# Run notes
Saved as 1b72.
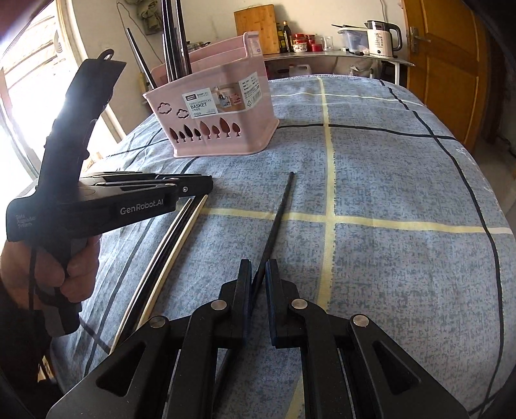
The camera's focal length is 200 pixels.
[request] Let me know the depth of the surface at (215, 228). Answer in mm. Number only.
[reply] 158
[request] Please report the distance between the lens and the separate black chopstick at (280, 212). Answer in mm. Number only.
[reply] 152
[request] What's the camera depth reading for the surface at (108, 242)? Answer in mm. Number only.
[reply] 183
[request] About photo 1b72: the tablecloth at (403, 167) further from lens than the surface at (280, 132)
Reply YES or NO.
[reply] NO
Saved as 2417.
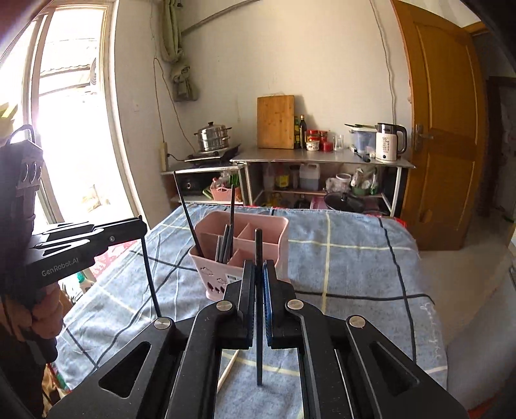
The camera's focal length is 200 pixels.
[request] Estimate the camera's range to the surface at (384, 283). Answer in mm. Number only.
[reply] 307
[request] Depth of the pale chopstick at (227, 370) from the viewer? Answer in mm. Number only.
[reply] 215
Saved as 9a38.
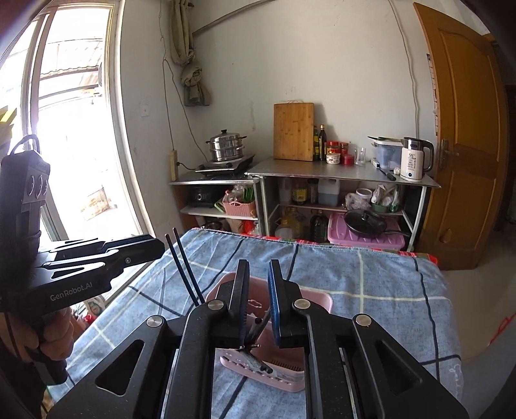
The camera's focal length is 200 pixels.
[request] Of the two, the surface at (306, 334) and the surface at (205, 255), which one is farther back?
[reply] surface at (205, 255)
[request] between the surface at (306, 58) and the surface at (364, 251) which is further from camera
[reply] surface at (306, 58)
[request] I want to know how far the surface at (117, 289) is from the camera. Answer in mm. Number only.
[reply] 1092
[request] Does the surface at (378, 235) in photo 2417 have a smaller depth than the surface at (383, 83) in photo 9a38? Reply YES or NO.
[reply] YES
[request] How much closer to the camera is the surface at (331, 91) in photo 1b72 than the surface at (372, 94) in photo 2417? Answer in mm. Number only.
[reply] 785
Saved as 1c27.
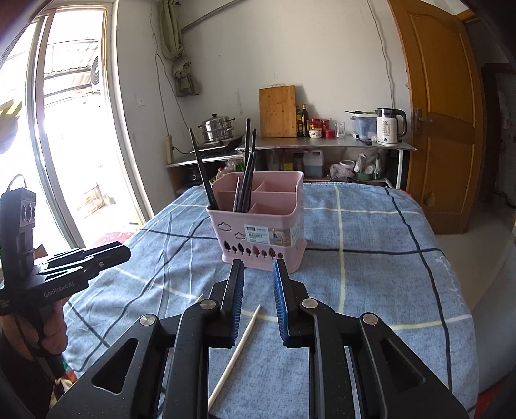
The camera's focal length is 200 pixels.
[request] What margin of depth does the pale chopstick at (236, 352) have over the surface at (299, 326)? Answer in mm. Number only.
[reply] 131
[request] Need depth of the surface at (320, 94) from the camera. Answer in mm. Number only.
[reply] 1285
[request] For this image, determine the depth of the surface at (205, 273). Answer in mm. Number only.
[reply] 332
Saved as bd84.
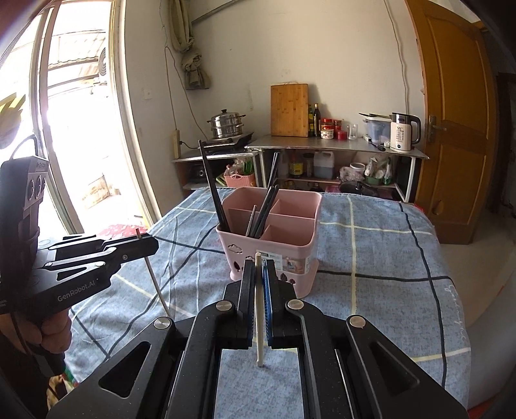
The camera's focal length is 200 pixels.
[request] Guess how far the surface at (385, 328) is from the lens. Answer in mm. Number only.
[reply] 203
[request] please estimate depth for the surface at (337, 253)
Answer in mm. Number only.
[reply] 354
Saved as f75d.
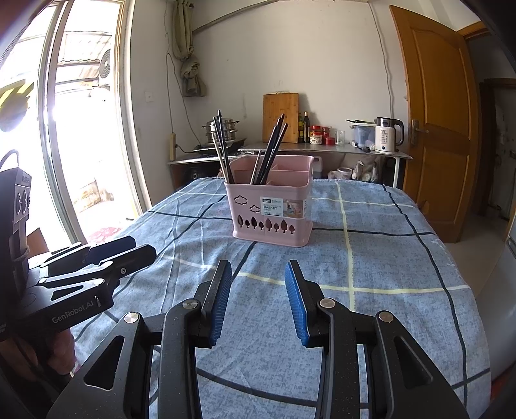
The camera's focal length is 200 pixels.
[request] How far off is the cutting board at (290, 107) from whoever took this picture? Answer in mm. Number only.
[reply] 1426
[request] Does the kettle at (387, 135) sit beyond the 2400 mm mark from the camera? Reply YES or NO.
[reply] NO
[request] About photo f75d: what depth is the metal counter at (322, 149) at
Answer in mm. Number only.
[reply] 1185
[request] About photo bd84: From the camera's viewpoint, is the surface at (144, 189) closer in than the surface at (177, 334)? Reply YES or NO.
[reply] NO
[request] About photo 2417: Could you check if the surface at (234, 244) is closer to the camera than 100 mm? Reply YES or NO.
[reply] NO
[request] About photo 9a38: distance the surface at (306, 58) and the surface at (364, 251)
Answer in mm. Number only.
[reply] 1399
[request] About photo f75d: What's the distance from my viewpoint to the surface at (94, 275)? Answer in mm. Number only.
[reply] 97
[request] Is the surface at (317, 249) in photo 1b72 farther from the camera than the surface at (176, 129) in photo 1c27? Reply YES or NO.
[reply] NO
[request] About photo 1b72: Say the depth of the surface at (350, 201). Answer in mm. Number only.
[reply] 142
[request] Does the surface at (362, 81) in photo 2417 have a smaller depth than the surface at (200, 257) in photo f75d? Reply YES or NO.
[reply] NO
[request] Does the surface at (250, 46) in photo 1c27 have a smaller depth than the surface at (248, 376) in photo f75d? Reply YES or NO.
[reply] NO
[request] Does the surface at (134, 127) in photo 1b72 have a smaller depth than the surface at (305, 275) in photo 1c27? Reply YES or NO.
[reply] NO
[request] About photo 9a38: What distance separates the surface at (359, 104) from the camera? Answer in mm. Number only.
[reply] 1103
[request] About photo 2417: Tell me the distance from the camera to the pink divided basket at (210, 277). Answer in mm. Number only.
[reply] 310
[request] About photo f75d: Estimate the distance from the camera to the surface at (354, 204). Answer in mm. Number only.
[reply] 461
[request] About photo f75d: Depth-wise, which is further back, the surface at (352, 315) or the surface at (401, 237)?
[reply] surface at (401, 237)
